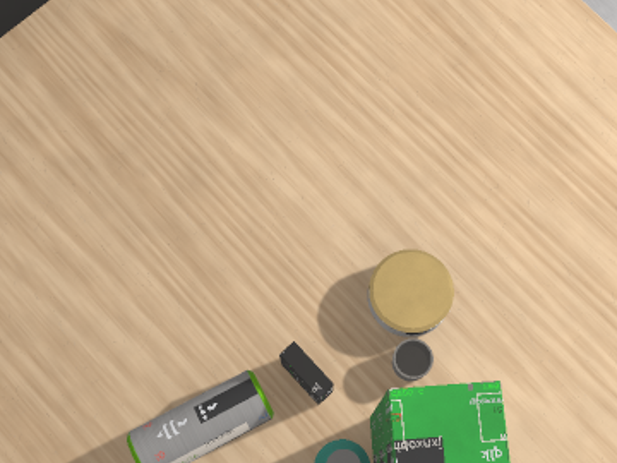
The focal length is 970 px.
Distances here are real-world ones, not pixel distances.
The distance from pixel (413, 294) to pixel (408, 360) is 6.9cm.
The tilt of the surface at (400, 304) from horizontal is 0 deg.
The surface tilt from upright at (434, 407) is 90 deg.
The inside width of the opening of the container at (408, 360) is 3.5cm.
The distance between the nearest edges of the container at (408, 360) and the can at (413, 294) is 0.6cm.
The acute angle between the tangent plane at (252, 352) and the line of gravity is 90 deg.
